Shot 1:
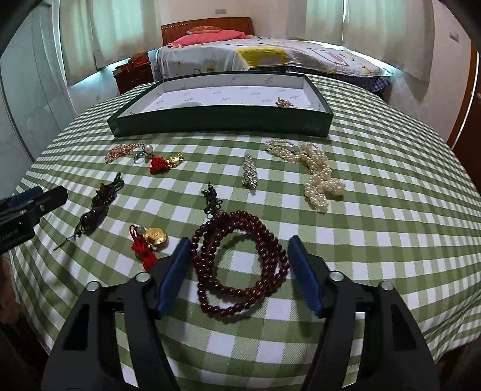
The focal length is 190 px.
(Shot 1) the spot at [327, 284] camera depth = 7 cm.
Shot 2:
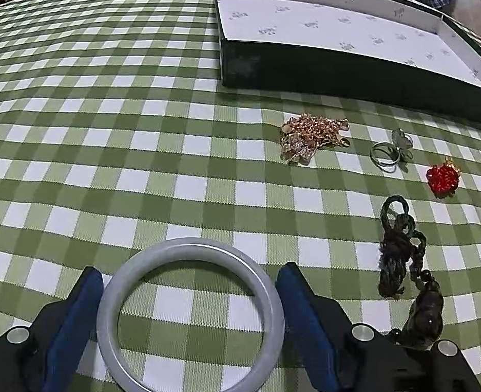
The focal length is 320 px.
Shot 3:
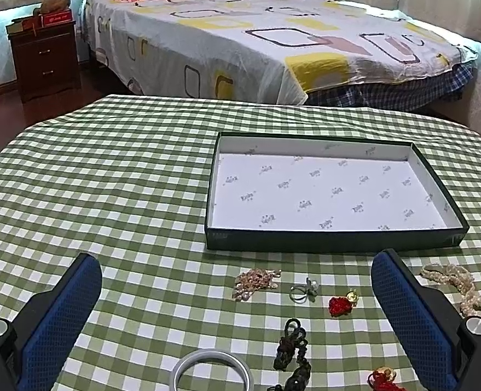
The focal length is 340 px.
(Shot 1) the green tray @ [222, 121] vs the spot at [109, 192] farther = The green tray @ [222, 121].
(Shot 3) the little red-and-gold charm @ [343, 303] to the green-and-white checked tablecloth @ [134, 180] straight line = 32 cm.
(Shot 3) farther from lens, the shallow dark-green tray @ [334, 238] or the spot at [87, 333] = The shallow dark-green tray @ [334, 238].
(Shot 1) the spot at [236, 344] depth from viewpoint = 8 cm.
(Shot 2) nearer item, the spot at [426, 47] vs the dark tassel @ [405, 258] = The dark tassel @ [405, 258].
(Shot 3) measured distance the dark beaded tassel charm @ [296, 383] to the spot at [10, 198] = 44 cm.
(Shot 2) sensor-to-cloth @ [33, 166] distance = 15 cm.
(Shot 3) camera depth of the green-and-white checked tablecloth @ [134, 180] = 46 cm.
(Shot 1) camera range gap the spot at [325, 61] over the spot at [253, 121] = 47 cm.
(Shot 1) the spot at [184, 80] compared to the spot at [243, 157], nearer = The spot at [243, 157].
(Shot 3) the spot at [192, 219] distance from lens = 41 cm.
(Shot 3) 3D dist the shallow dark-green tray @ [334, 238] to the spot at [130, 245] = 23 cm.
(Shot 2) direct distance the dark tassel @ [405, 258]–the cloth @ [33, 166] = 20 cm.
